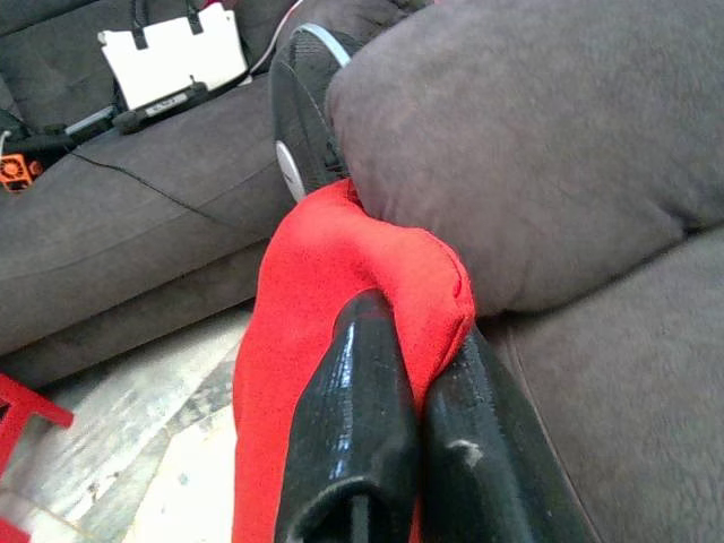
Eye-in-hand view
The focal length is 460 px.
The surface at (658, 223) appears at a camera distance of 25.5 cm.
In camera coordinates, the surface at (391, 292) has a depth of 7.8 cm.
Comparing the surface at (507, 20) with the surface at (152, 408), the object at greater depth is the surface at (152, 408).
Between the surface at (315, 148) and the surface at (480, 196), the more distant from the lens is the surface at (315, 148).
